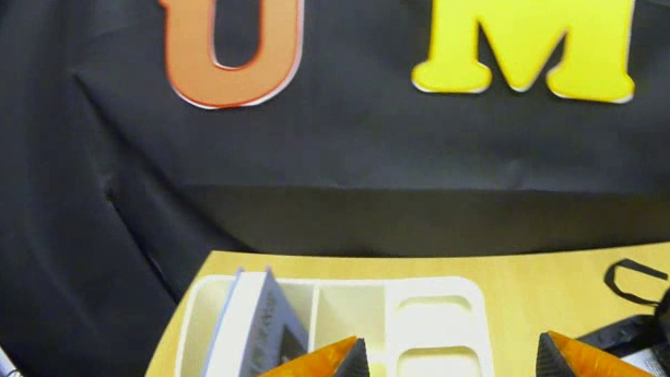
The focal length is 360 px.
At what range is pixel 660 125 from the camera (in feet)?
1.114

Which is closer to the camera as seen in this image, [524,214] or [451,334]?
[451,334]

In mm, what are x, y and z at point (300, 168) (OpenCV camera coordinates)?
(-59, -36, 575)

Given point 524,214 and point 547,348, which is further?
point 524,214

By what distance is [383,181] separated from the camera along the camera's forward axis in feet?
1.810

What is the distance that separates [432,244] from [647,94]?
478 millimetres

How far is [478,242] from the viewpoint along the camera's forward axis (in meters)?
0.586

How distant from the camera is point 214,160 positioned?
60.3cm

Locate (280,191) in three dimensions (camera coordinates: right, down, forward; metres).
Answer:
(-0.099, 0.006, 0.614)

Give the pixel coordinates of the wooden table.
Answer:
[526,281]

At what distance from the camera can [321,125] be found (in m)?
0.521

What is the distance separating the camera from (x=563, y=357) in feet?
0.314

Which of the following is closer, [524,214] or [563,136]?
[563,136]

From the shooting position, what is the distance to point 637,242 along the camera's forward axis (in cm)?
49.0

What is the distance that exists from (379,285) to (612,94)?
1.417 feet

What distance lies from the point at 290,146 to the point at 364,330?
1.083 feet

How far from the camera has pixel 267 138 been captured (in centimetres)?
55.6

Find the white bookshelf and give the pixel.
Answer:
(427,346)

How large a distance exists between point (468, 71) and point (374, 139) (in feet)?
0.584
